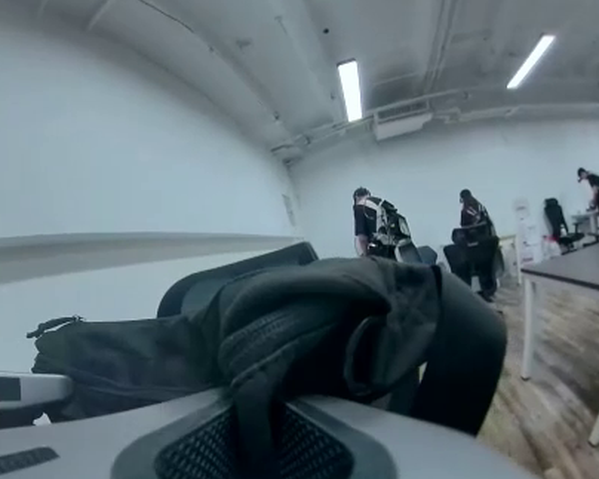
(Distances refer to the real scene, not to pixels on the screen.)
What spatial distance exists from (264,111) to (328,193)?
1.924 m

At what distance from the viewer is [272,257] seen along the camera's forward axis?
37.2cm

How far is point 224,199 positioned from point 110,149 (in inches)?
43.60

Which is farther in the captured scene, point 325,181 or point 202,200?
point 325,181

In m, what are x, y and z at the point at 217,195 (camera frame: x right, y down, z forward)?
(-0.721, -0.415, 1.920)

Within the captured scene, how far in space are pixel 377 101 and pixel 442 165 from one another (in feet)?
5.039

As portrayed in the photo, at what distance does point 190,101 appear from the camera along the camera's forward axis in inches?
74.90

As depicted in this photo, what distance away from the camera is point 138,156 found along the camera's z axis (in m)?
1.181

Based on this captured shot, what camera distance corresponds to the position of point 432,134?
147.48 inches

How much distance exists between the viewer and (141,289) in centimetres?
106.9

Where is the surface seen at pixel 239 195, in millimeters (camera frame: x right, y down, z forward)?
(-622, -483, 2320)

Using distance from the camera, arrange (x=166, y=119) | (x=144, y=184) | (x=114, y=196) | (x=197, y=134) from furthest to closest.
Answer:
(x=197, y=134), (x=166, y=119), (x=144, y=184), (x=114, y=196)

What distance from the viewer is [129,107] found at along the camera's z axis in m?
1.182

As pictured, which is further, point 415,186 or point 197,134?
point 415,186

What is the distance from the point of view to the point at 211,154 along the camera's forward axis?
2.001 meters

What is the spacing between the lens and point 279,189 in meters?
3.649

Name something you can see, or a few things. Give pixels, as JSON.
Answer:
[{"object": "bag", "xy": [300, 322]}]

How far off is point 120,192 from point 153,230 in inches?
11.49
